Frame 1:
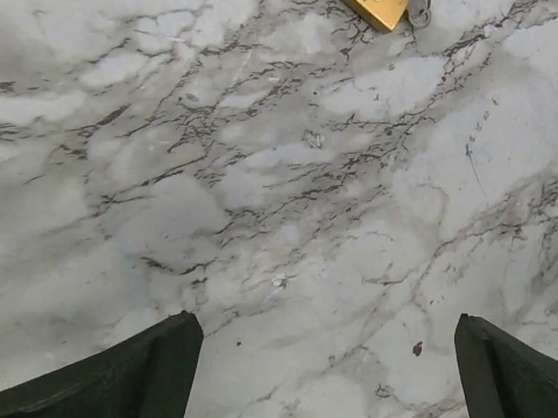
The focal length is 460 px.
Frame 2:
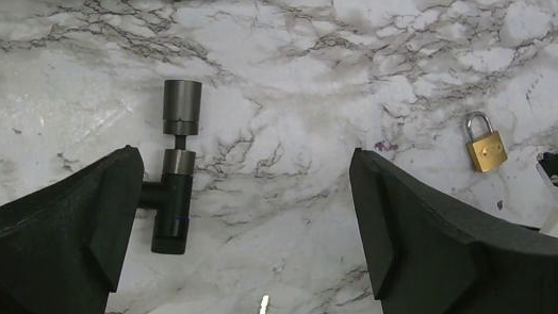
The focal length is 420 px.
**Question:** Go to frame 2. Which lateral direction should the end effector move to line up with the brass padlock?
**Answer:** Right.

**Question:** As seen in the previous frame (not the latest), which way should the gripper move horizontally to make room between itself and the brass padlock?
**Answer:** Left.

